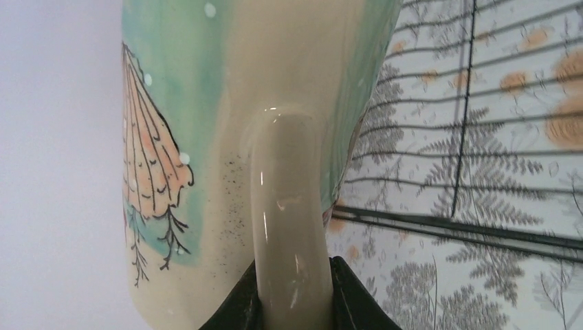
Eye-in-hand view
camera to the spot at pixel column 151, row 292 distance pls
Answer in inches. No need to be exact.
4 inches

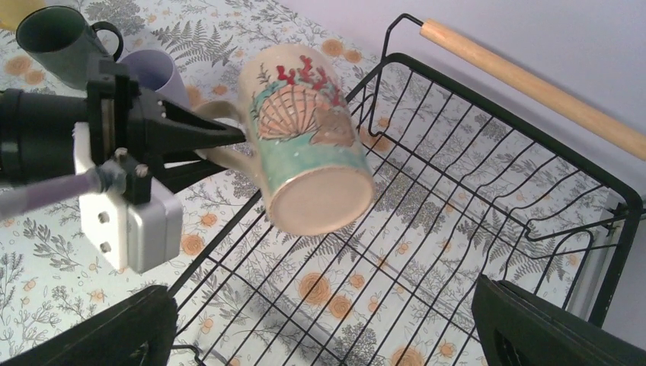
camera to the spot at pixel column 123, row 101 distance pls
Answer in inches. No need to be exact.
8 inches

